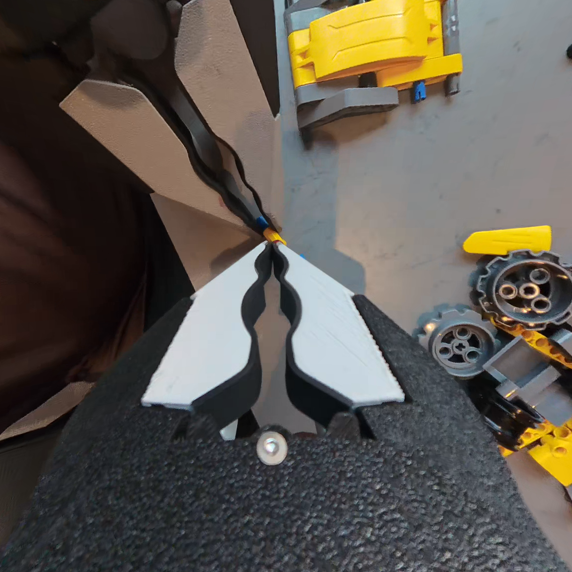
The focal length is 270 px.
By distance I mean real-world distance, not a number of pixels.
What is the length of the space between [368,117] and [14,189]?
216mm

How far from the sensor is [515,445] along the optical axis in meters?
0.145

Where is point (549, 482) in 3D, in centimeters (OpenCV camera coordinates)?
(15.4, 11.5, 17.5)

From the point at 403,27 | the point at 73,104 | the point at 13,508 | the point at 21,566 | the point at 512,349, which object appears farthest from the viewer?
the point at 13,508

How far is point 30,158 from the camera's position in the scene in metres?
0.168

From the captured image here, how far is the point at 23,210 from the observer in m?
0.164

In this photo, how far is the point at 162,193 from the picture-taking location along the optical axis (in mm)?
114

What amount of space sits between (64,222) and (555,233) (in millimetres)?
299

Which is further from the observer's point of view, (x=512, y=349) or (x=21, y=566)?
(x=512, y=349)

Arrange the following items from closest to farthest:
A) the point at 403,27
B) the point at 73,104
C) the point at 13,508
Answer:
1. the point at 73,104
2. the point at 403,27
3. the point at 13,508

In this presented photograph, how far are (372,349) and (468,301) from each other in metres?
0.110

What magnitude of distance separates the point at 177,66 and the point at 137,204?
197 millimetres

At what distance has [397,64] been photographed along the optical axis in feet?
0.416

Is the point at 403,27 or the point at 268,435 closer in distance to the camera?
the point at 268,435

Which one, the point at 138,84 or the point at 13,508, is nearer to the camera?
the point at 138,84

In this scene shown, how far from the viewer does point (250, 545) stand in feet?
0.139

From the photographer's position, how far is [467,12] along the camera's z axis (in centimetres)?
12.9

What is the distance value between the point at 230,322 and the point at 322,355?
30 millimetres

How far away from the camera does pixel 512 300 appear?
0.147 meters

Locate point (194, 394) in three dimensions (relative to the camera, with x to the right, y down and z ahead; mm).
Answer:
(-22, 26, 65)

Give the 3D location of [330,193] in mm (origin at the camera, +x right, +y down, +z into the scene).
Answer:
(24, -53, 154)

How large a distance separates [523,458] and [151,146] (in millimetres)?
257

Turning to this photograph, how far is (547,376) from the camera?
0.503 feet
